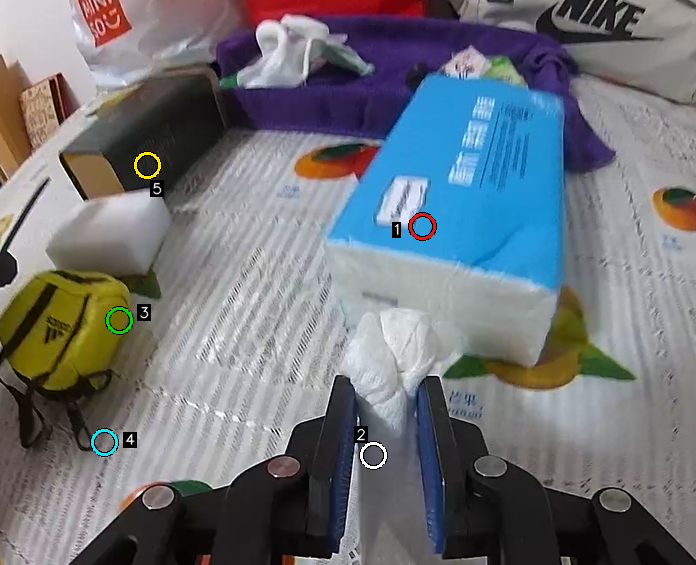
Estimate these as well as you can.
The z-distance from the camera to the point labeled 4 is 16.5 cm.
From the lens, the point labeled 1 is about 14.5 cm away.
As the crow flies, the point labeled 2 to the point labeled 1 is 8.0 cm.
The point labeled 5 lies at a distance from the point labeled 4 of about 18.6 cm.
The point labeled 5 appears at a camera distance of 25.8 cm.
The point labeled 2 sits 11.1 cm from the camera.
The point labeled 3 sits 19.3 cm from the camera.
